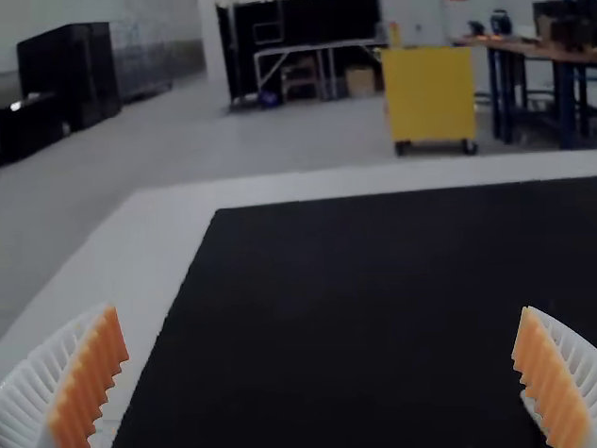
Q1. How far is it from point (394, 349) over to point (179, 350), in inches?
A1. ~9 inches.

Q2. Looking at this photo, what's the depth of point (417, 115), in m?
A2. ~4.49 meters.

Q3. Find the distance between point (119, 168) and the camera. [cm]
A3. ~582 centimeters.

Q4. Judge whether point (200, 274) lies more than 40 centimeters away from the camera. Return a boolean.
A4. True

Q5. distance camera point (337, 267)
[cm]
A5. ~66 centimeters.

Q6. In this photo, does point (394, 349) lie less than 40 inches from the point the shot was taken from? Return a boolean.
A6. True

